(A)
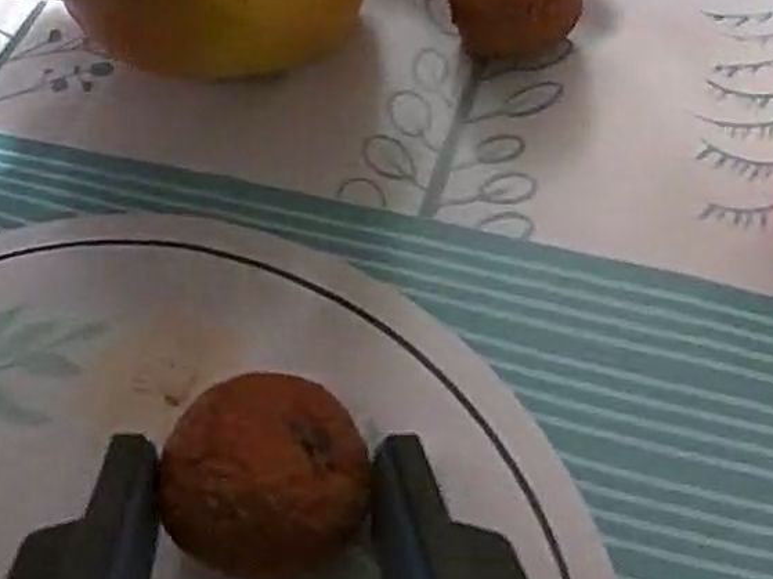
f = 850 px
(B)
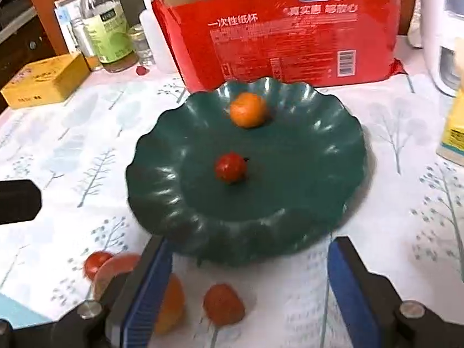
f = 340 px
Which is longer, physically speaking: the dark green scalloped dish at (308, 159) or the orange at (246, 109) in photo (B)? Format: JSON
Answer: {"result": "dark green scalloped dish"}
